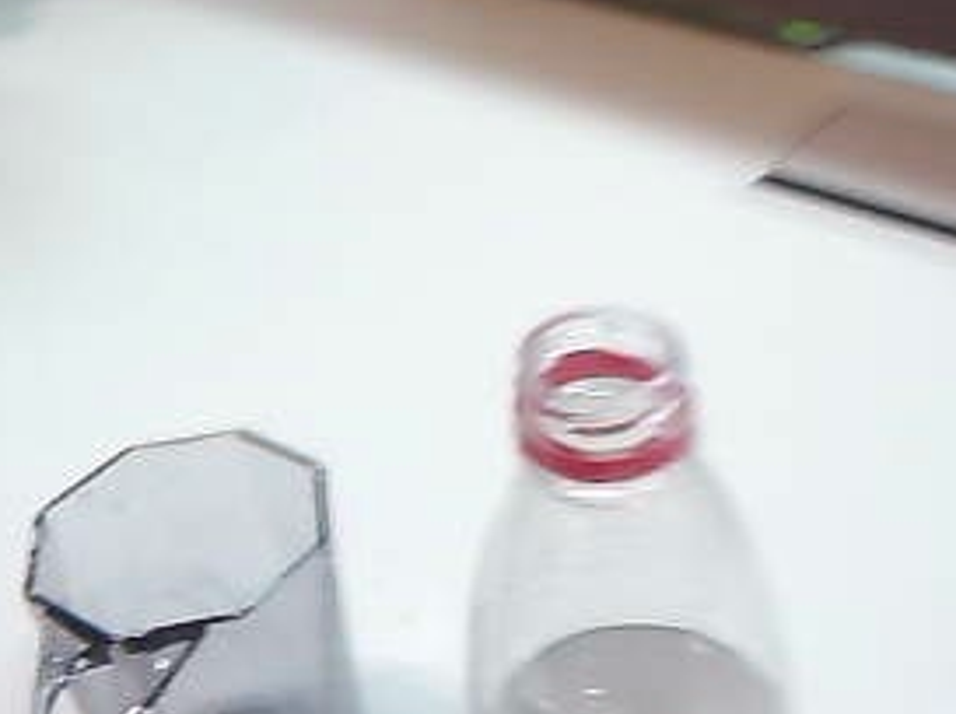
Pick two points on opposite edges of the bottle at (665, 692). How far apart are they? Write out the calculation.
Real size: about 5.8 cm
Edges: (473, 705), (780, 685)
Apparent size = sqrt((780 - 473)^2 + (705 - 685)^2) = 308 px
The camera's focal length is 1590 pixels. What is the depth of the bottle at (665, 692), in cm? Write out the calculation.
Depth = focal length * real size / apparent size = 1590 * 5.8 / 308 = 29.9 cm
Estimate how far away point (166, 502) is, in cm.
45.6
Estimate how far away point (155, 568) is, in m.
0.462
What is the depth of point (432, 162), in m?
0.813
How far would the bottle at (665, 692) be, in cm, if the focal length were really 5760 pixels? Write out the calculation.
Depth = focal length * real size / apparent size = 5760 * 5.8 / 308 = 108.5 cm
